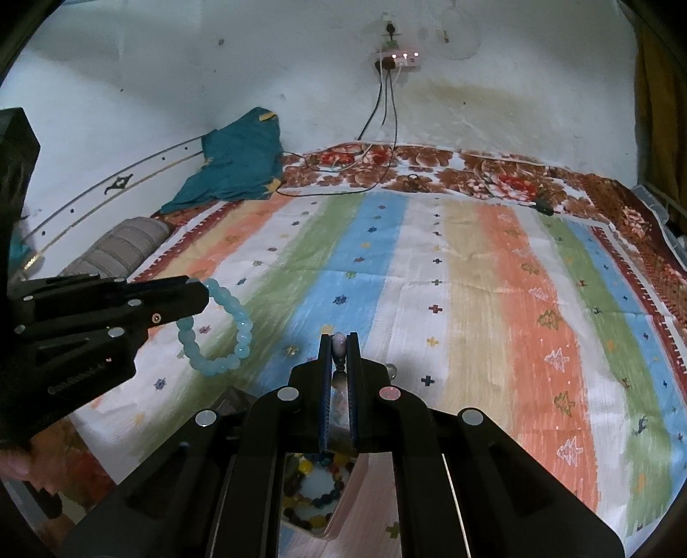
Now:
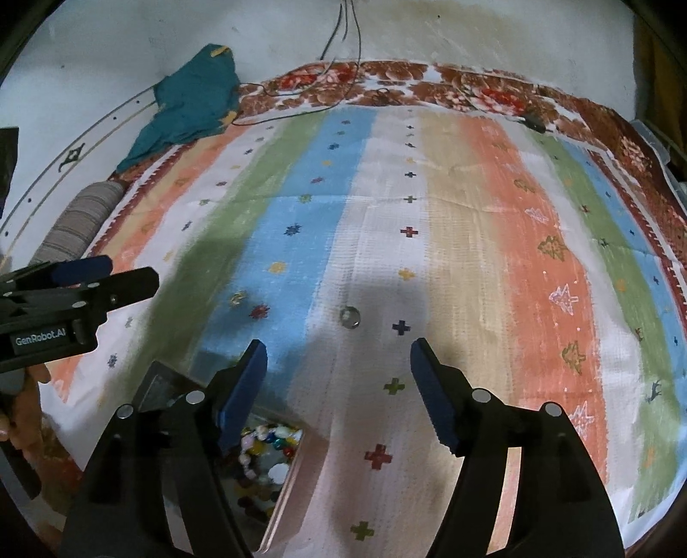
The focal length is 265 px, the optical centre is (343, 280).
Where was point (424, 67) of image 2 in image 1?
[449, 154]
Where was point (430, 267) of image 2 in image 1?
[451, 336]
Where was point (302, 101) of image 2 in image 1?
[341, 180]
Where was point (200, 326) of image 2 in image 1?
[257, 368]
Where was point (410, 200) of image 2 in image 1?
[437, 283]
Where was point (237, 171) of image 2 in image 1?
[286, 241]
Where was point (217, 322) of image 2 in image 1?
[274, 368]
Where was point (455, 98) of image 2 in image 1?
[476, 185]
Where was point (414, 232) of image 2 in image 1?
[439, 309]
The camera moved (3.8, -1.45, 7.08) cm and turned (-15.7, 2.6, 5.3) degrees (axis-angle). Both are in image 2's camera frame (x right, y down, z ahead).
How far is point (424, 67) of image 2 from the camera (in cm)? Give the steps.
Same point in image 1: (449, 154)
Lens distortion: too large to triangulate
Depth: about 61.9 cm
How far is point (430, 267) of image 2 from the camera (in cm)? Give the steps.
Same point in image 1: (451, 336)
Lens distortion: too large to triangulate
Depth: about 26.0 cm
